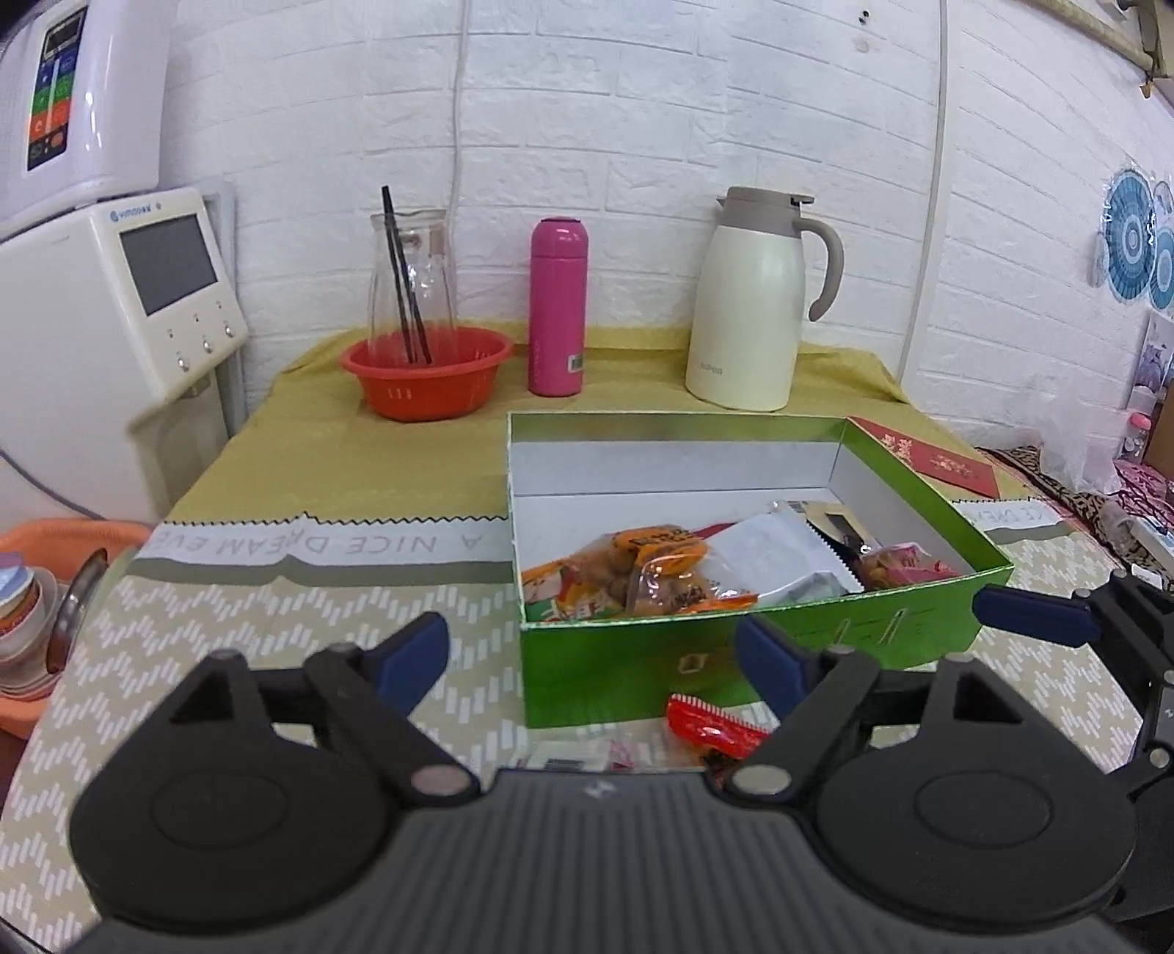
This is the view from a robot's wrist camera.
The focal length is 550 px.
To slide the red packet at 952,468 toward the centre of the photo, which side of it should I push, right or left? Right
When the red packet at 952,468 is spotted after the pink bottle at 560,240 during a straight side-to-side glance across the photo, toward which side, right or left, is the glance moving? Right
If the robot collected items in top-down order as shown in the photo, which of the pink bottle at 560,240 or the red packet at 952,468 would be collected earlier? The pink bottle
